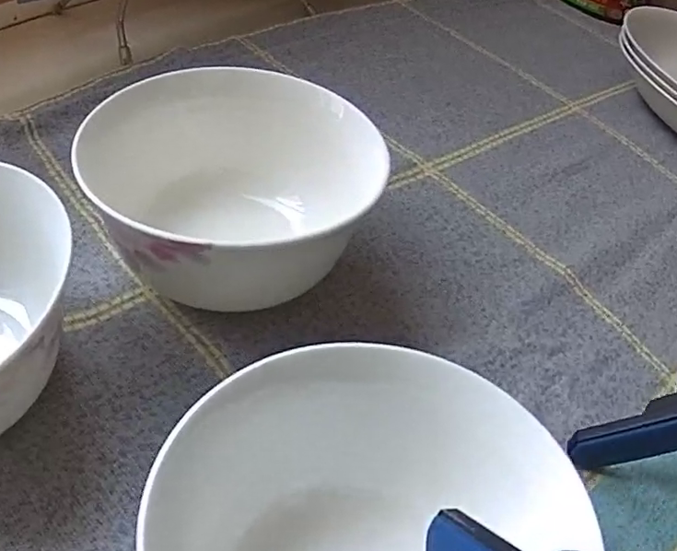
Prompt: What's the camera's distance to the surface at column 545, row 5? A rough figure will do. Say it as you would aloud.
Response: Fifty-six centimetres

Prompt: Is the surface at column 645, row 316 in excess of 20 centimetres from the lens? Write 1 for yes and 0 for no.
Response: 1

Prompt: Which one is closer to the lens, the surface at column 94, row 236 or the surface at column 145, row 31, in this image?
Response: The surface at column 94, row 236

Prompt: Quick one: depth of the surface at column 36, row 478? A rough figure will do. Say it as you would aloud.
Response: Nineteen centimetres

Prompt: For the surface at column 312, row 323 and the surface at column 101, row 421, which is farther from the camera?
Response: The surface at column 312, row 323

